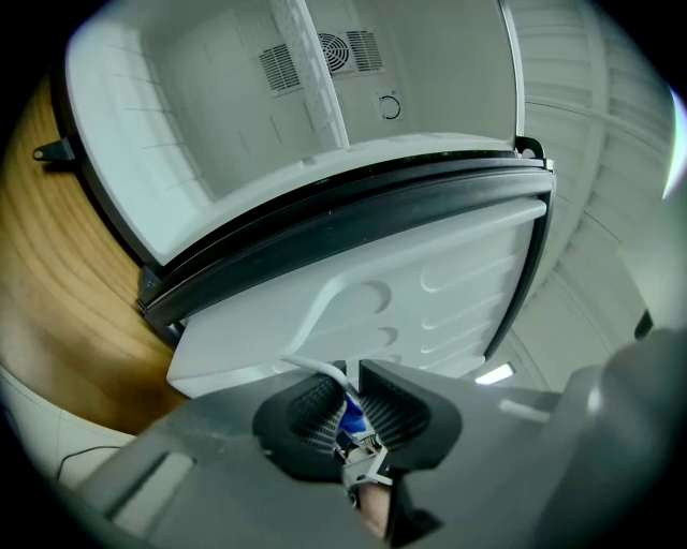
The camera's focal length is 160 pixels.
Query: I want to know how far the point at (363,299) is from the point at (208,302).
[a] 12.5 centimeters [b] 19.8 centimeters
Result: a
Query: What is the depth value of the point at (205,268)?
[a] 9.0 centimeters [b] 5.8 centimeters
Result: a
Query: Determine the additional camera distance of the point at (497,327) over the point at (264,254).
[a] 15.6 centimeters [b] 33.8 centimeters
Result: a
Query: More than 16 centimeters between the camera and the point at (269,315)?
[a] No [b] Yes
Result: a
